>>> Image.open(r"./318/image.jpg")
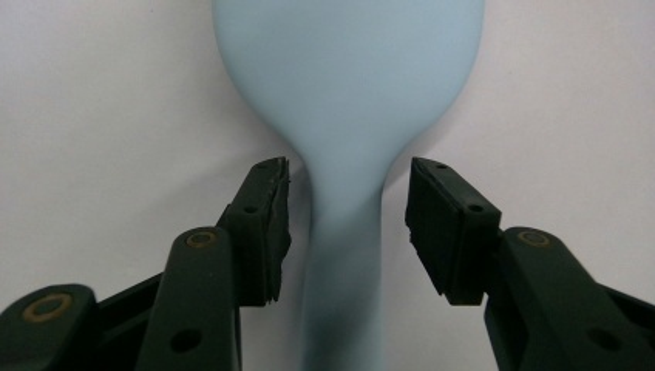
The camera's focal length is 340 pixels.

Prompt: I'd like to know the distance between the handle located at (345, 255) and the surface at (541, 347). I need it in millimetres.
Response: 46 millimeters.

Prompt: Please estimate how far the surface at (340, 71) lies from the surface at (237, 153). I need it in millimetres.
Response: 53 millimeters.

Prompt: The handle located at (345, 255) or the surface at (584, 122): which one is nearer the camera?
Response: The handle located at (345, 255).

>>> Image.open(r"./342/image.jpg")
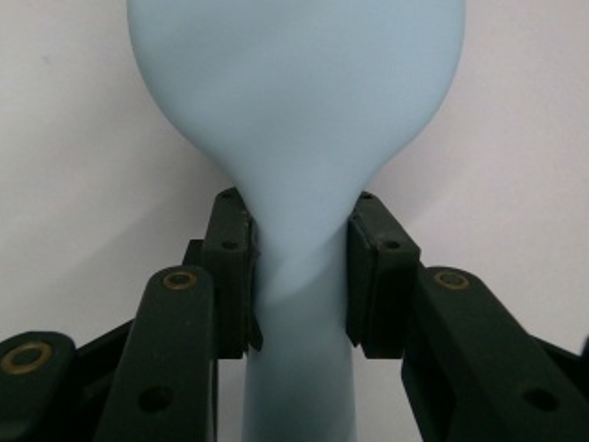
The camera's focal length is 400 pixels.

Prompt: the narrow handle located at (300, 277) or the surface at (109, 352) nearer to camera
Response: The surface at (109, 352).

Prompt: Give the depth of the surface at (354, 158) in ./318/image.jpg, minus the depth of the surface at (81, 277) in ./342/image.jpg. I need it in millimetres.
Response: -42 millimeters.

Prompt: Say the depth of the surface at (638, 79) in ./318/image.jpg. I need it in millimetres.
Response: 137 millimeters.

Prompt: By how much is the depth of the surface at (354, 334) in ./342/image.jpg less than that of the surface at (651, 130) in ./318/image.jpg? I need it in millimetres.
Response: 49 millimeters.

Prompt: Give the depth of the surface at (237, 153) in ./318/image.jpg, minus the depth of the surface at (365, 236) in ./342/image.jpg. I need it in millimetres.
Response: 28 millimeters.

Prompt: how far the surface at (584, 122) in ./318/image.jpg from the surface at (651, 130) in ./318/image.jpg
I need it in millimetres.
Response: 32 millimeters.

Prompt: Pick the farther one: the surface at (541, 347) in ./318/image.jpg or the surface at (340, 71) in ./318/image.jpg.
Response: The surface at (340, 71) in ./318/image.jpg.

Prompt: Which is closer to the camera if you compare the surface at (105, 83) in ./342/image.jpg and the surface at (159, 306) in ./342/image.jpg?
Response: The surface at (159, 306) in ./342/image.jpg.

